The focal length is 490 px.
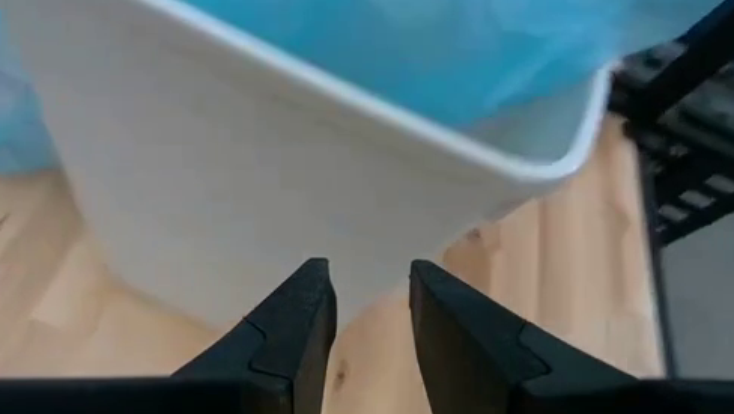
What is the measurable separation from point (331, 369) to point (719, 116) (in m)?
0.696

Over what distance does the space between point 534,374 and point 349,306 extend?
20.3 centimetres

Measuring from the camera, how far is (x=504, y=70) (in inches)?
6.98

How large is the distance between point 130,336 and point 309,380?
1.054 feet

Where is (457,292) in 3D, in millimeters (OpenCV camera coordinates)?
(16, 15, 89)

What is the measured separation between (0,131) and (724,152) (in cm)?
84.3

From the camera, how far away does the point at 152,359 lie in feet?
1.109

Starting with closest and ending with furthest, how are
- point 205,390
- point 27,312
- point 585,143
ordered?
point 205,390 → point 585,143 → point 27,312

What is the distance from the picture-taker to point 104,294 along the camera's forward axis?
1.137 feet

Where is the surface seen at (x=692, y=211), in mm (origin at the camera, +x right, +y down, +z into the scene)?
(498, 7, 782)

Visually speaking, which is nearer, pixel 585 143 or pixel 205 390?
pixel 205 390

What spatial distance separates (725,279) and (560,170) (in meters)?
2.054

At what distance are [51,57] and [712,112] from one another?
0.843 metres

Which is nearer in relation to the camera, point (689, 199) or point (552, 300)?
point (552, 300)

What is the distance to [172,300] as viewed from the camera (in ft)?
1.113

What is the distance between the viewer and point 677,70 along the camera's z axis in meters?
0.629

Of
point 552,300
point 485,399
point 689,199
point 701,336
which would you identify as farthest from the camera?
point 701,336

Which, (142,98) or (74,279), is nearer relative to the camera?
(142,98)

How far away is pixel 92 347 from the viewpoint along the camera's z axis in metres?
0.327

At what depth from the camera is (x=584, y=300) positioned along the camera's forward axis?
0.510m

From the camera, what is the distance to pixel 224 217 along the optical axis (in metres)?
0.216

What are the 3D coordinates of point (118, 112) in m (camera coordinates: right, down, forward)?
(-0.095, -0.036, 0.178)

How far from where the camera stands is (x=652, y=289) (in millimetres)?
551
